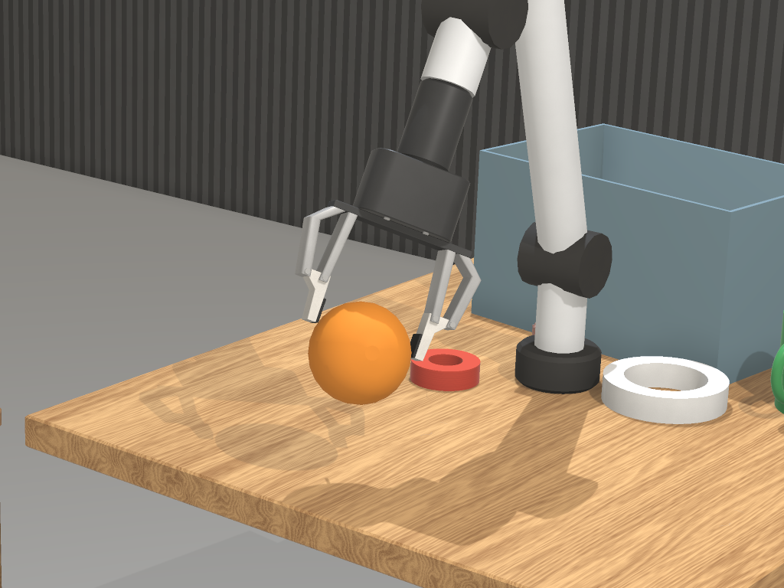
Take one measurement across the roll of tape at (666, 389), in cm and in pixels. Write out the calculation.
Actual size ~ 11.2 cm
Edges: (602, 384), (727, 395)
Apparent size = sqrt((727 - 602)**2 + (395 - 384)**2) = 125 px
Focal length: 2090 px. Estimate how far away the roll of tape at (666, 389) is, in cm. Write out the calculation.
Distance = focal length * actual size / apparent size = 2090 * 11.2 / 125 = 187.3 cm
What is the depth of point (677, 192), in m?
2.163
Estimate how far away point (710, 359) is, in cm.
193.1
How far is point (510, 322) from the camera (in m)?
2.093
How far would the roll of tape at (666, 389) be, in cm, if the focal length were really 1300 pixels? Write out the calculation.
Distance = focal length * actual size / apparent size = 1300 * 11.2 / 125 = 116.5 cm
